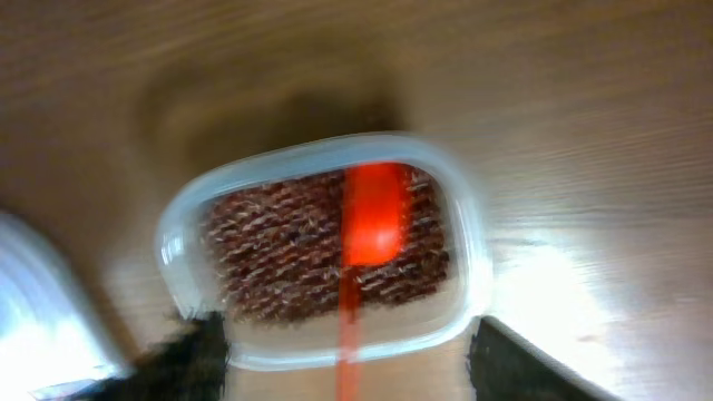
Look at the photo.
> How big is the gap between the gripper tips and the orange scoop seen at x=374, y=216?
10.0 centimeters
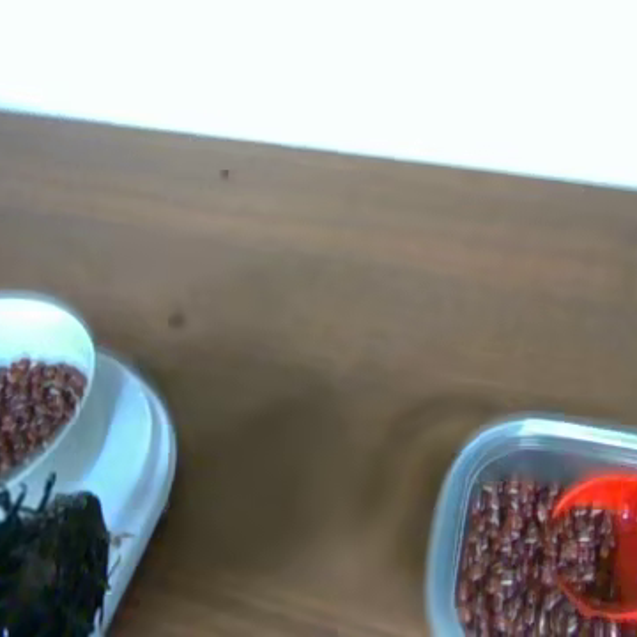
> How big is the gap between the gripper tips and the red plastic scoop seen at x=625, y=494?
19.6 centimeters
